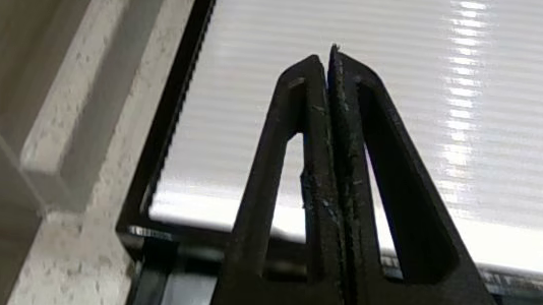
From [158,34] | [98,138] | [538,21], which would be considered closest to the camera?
[538,21]

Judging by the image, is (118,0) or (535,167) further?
(118,0)

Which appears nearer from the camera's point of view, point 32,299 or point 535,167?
point 535,167

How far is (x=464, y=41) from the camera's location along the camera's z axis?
0.258 metres

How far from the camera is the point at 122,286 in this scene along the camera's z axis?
281mm

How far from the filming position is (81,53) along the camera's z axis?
29.3 centimetres

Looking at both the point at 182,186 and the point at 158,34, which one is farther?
the point at 158,34

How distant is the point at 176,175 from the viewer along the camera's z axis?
0.757 ft

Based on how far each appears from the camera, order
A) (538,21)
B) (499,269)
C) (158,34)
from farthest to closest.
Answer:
(158,34) > (538,21) > (499,269)

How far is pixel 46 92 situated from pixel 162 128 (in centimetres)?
7.0

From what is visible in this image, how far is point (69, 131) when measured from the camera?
0.899 feet

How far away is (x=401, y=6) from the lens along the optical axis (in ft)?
0.881

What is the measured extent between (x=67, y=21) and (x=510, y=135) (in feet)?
0.623

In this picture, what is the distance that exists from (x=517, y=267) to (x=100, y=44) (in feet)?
0.649

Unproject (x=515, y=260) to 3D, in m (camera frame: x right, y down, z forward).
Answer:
(0.076, 0.034, 0.210)

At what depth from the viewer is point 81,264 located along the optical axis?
28.5 centimetres

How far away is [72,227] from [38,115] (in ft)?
0.176

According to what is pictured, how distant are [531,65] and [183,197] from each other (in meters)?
0.140

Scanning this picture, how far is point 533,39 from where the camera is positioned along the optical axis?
0.845 feet

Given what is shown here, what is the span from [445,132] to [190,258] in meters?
0.100

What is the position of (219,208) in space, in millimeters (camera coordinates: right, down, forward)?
(-18, 19, 224)

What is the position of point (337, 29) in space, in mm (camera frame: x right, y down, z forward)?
(26, -49, 263)

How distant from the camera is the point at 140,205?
22.4 centimetres
